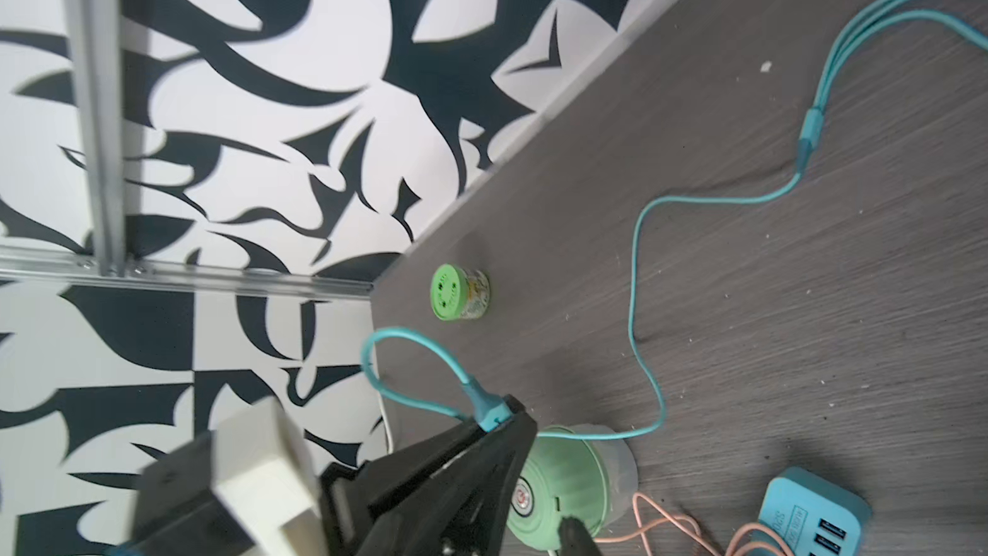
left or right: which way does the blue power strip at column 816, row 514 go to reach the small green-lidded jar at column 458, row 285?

left

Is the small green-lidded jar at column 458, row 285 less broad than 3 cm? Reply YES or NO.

NO

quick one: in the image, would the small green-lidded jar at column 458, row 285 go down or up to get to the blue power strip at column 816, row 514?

down

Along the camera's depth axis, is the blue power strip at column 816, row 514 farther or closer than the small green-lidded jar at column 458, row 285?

closer

